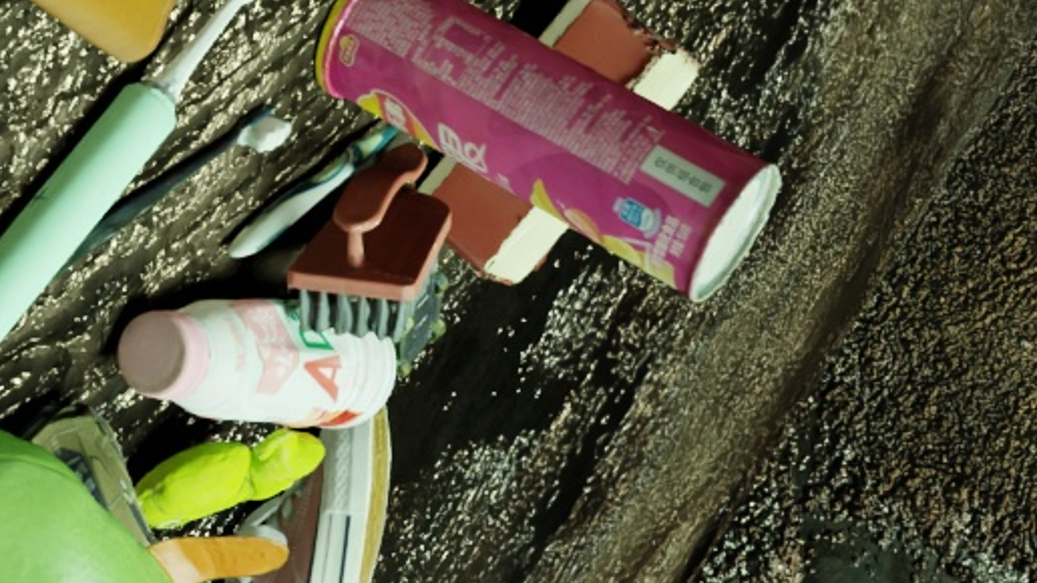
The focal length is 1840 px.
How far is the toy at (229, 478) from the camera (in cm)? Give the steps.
Opposite edges: (138, 502), (324, 445)
Actual span parallel to the image plane ≈ 10.1 cm
Span in pixels = √((324 − 138)² + (502 − 445)²) = 195 px
Depth = focal length × actual span ÷ span in pixels = 1840 × 10.1 ÷ 195 = 95.3 cm
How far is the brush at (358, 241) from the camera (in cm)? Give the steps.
Opposite edges: (412, 143), (329, 331)
Actual span parallel to the image plane ≈ 10.5 cm
Span in pixels = √((412 − 329)² + (331 − 143)²) = 206 px
Depth = focal length × actual span ÷ span in pixels = 1840 × 10.5 ÷ 206 = 93.8 cm
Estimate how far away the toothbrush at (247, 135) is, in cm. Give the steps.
Opposite edges: (67, 266), (285, 119)
Actual span parallel to the image plane ≈ 11.4 cm
Span in pixels = √((285 − 67)² + (266 − 119)²) = 263 px
Depth = focal length × actual span ÷ span in pixels = 1840 × 11.4 ÷ 263 = 79.8 cm
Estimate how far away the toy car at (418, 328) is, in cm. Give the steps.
Opposite edges: (448, 281), (397, 373)
Actual span parallel to the image plane ≈ 6.2 cm
Span in pixels = √((448 − 397)² + (373 − 281)²) = 105 px
Depth = focal length × actual span ÷ span in pixels = 1840 × 6.2 ÷ 105 = 108.6 cm
